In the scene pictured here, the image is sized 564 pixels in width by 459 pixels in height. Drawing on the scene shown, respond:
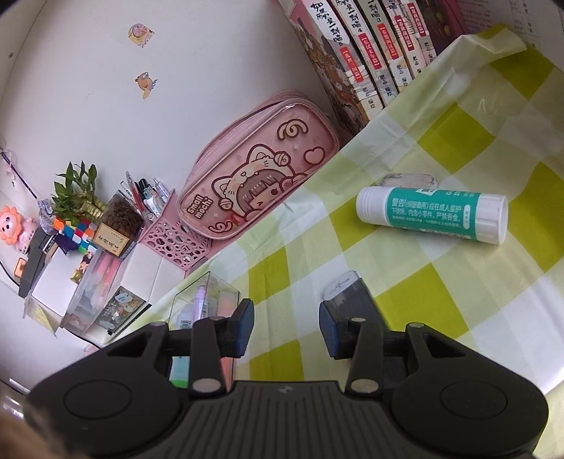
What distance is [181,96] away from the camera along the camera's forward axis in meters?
0.328

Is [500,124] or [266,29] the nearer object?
[500,124]

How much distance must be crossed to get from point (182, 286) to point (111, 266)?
7.10 inches

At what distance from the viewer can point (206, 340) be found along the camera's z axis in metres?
0.079

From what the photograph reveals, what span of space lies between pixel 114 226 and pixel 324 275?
0.336m

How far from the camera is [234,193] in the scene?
1.067 ft

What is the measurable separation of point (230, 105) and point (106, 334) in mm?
463

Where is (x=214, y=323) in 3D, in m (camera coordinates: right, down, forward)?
(-0.025, 0.035, 0.094)

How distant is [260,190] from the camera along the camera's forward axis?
32.5 cm

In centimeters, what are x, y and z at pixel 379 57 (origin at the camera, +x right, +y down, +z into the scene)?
(7.5, -13.6, 17.0)

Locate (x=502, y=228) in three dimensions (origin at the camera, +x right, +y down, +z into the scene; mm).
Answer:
(124, -3, 114)

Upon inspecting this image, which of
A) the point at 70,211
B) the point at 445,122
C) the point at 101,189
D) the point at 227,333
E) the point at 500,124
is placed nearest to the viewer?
the point at 227,333

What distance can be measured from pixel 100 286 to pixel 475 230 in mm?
478

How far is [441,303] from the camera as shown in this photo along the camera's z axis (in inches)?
5.27

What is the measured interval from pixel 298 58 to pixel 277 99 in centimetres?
7.0

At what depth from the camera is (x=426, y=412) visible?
0.130ft

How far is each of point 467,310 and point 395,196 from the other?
0.293ft

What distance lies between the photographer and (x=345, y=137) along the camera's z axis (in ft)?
1.108

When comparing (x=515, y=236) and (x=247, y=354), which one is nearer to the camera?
(x=515, y=236)

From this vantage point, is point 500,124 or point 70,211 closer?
point 500,124

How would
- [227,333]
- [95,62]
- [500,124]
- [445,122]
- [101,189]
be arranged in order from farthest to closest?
[101,189] > [95,62] > [445,122] > [500,124] > [227,333]

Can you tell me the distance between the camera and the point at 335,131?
0.970 feet

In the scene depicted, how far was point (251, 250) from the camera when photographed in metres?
0.313
